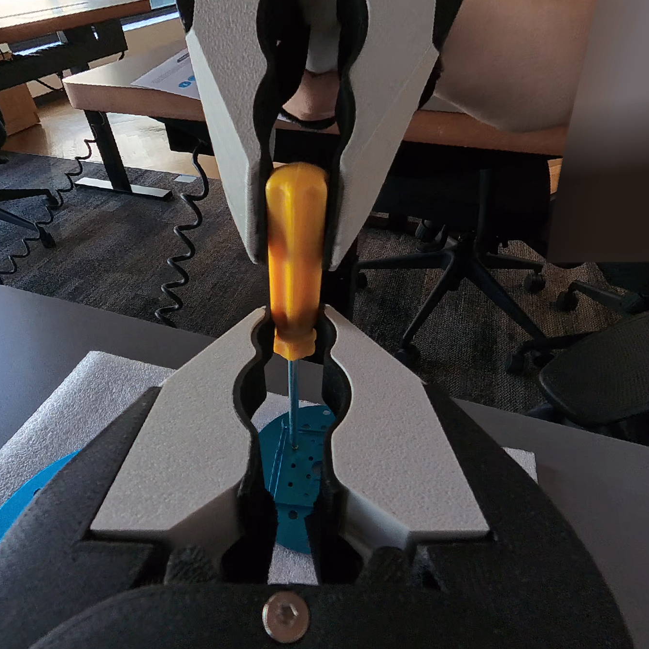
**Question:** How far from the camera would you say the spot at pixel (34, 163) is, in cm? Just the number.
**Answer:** 228.8

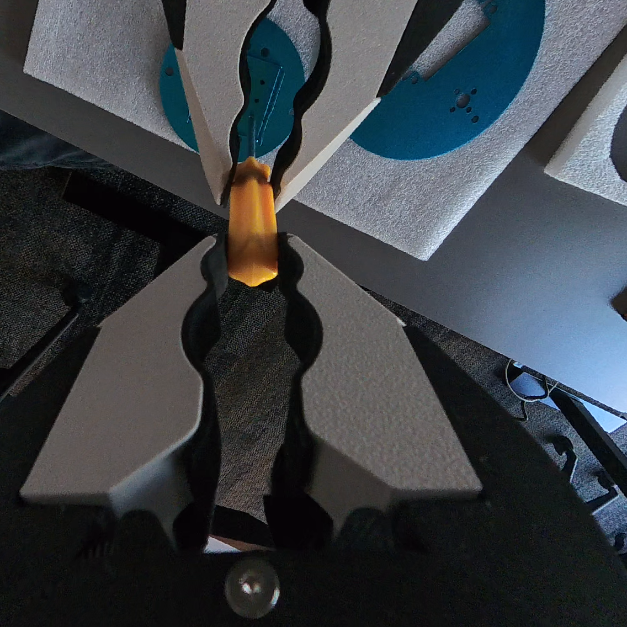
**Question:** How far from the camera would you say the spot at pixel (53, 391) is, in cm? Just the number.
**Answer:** 7.6

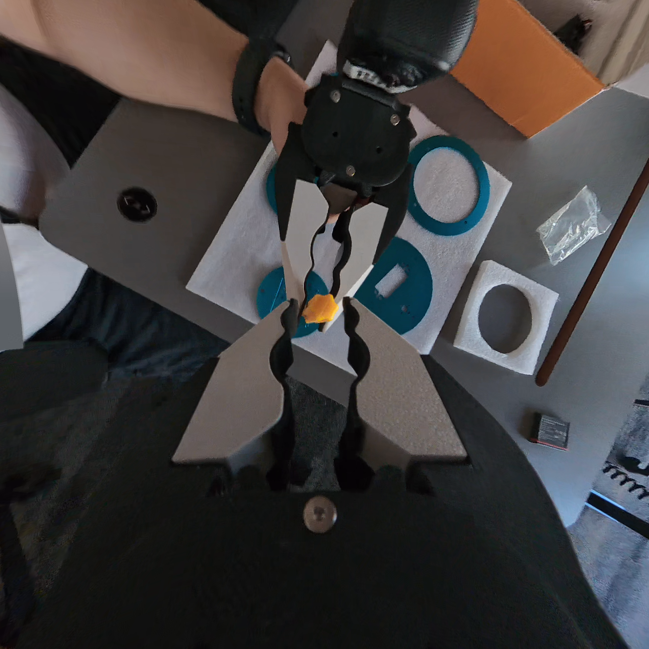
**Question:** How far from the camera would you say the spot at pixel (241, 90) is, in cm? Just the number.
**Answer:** 22.1

